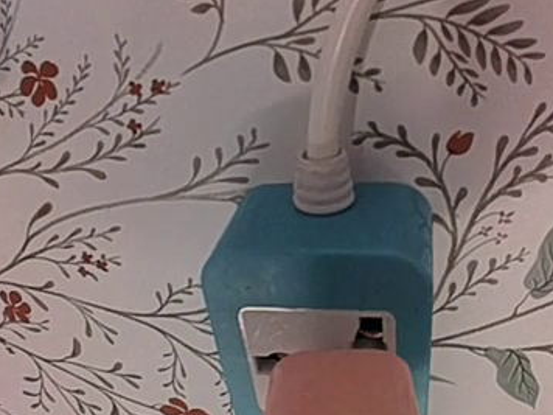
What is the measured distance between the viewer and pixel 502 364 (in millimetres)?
140

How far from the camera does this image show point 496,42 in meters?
0.104

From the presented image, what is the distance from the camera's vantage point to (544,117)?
108 mm

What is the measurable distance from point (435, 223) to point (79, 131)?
3.82 inches

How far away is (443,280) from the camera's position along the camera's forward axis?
0.133m

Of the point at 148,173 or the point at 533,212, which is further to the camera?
the point at 148,173

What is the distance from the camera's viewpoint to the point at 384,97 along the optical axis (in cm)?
11.5

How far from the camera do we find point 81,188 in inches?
5.78

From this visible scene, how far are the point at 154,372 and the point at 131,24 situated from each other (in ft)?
0.373

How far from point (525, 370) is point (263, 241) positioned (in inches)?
3.60

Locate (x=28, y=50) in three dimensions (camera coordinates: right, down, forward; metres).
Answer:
(-0.069, -0.043, 0.131)

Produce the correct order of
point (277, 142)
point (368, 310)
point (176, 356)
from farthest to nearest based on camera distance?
point (176, 356)
point (277, 142)
point (368, 310)

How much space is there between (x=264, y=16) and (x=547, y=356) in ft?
0.395

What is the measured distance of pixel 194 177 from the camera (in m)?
0.136

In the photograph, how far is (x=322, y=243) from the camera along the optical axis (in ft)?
0.344

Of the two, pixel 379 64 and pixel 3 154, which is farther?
pixel 3 154

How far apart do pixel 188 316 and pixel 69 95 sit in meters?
0.073

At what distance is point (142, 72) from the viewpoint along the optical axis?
12.6 centimetres

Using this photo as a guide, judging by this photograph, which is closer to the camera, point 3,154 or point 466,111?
point 466,111

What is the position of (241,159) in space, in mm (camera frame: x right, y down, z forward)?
(-9, -12, 131)

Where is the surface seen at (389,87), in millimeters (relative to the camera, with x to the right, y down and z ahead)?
(25, -27, 114)

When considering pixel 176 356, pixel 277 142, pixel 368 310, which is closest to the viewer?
pixel 368 310
